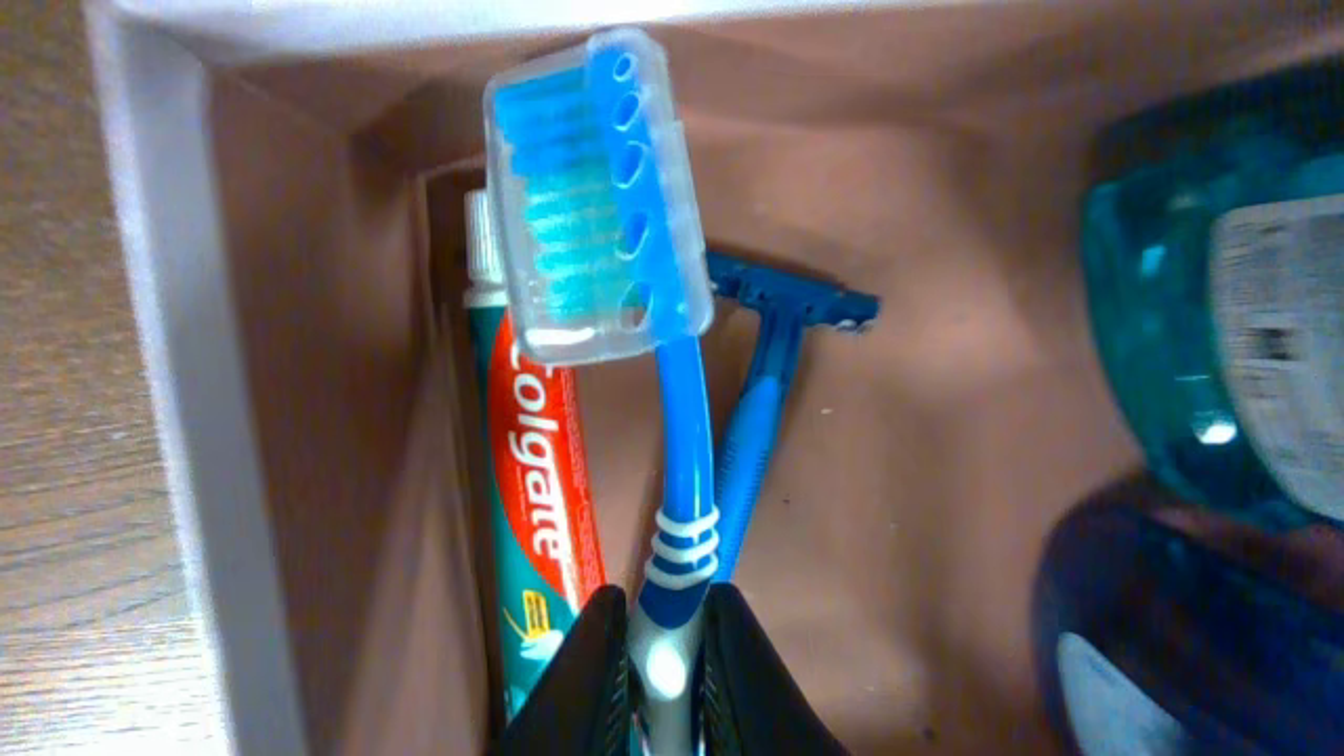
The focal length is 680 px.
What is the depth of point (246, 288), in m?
0.077
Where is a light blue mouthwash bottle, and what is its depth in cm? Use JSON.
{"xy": [1214, 200], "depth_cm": 12.0}
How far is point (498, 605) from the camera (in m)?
0.155
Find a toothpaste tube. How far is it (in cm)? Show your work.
Pixel: (542, 526)
Edges: (486, 456), (582, 446)
Size in the image = √((582 - 486)² + (456 - 446)²) = 97 px
True size ≈ 2.1 cm
Depth = focal length × true size / size in the image = 680 × 2.1 / 97 = 14.7 cm
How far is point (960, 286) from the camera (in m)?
0.160
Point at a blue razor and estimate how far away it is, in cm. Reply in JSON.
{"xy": [801, 303], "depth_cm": 15.4}
